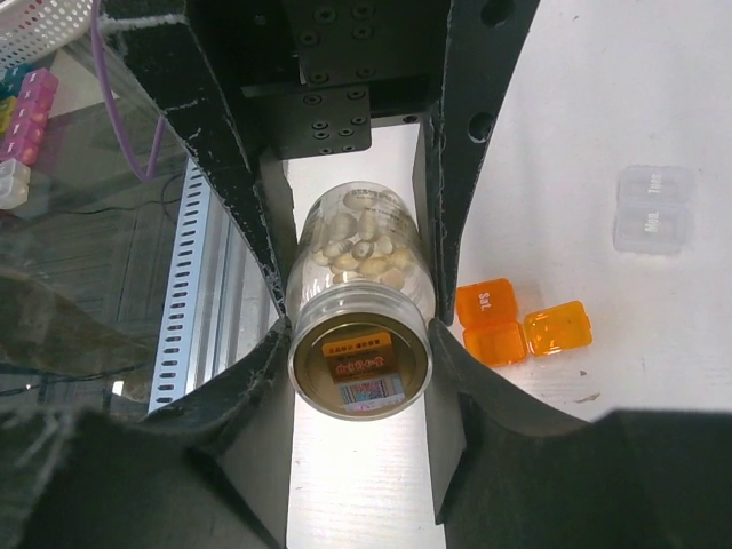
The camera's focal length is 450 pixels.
**Question:** Does the end effector have to travel left to line up with the small translucent orange container at (557, 328)? (Y/N)
**Answer:** N

**Question:** Report the distance the small translucent orange container at (557, 328) lies ahead of the fingertips along the gripper's heading.
**Answer:** 7.1 centimetres

**Question:** How far must the arm move sideways so the gripper is aligned with the bottle?
**Answer:** Left: 0.1 centimetres

